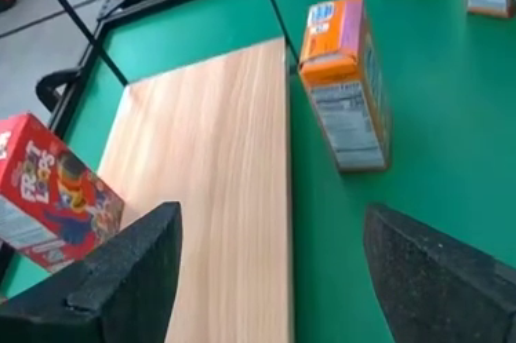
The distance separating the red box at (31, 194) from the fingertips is nine inches.
